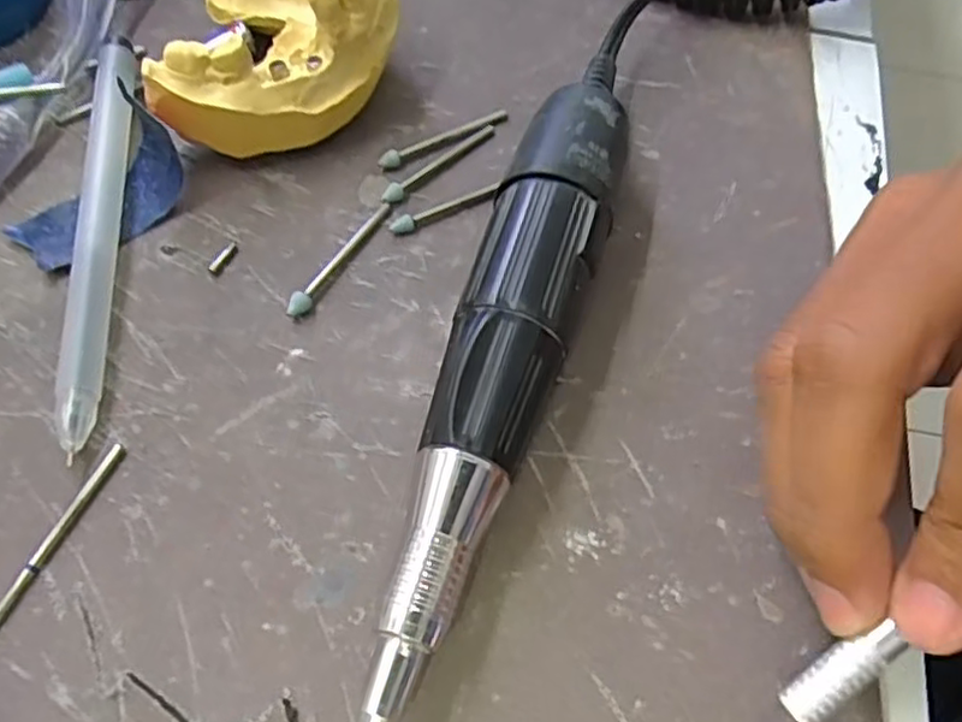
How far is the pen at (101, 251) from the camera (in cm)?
19.2
